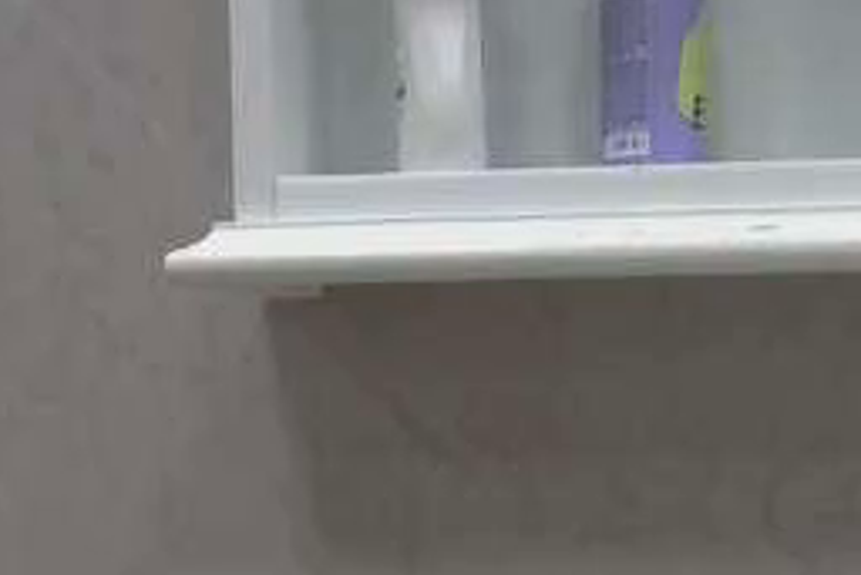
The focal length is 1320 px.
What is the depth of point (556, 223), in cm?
50.5
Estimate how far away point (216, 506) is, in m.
0.651
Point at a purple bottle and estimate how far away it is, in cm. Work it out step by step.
Position in the image: (654, 48)
Edges: (603, 25), (701, 25)
Apparent size = 701 - 603 = 98 px
Real size: about 4.1 cm
Depth = focal length * real size / apparent size = 1320 * 4.1 / 98 = 55.2 cm
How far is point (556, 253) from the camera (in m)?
0.490
